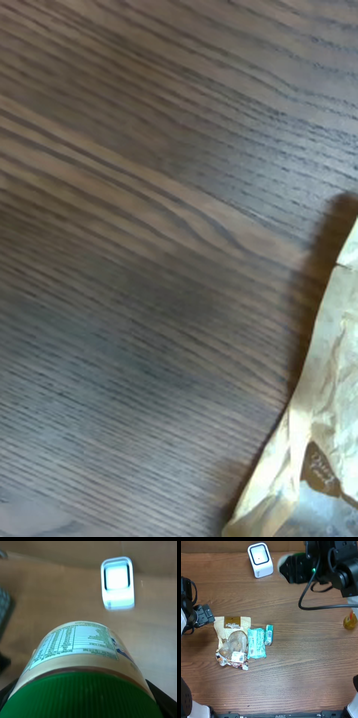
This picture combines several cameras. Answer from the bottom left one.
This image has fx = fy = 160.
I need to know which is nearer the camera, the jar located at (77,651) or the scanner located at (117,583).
jar
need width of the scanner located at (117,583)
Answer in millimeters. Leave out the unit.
88
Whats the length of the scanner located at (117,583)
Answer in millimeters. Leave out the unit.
152
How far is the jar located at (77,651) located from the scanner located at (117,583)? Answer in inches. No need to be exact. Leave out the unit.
16
